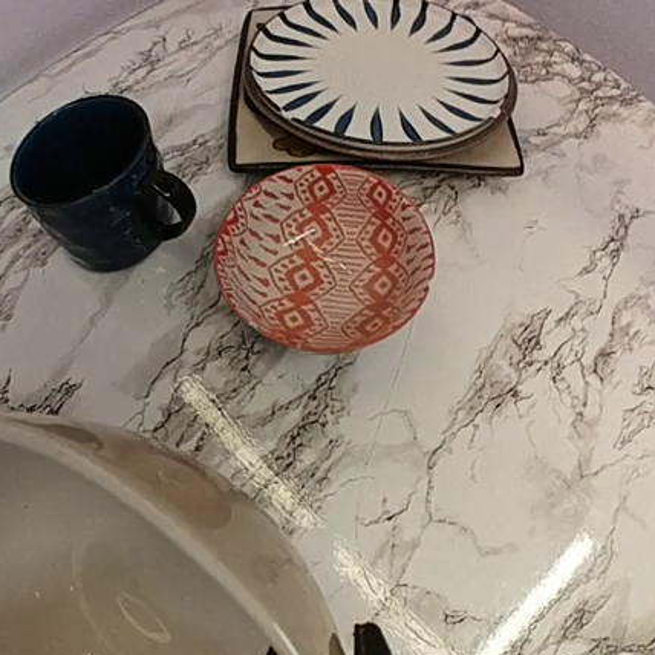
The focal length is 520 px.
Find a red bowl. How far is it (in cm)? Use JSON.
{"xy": [323, 248], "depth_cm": 31.5}
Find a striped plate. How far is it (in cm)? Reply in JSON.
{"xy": [371, 77], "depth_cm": 34.5}
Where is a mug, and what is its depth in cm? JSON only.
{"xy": [89, 176], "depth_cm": 31.2}
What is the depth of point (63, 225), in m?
0.258
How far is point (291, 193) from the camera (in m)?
0.293
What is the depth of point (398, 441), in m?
0.291
